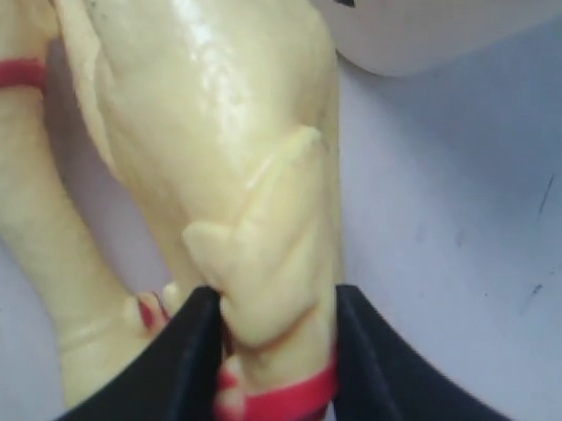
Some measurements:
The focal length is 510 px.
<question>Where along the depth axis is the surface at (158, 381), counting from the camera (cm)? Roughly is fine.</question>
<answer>8 cm</answer>
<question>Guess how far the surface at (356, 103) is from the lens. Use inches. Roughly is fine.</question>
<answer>11 in</answer>
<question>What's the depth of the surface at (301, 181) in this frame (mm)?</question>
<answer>113 mm</answer>
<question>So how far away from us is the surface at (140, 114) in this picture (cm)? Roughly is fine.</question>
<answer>12 cm</answer>
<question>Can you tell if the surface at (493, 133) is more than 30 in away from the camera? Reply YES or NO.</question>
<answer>NO</answer>
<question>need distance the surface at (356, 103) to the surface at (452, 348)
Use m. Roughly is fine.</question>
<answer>0.14 m</answer>
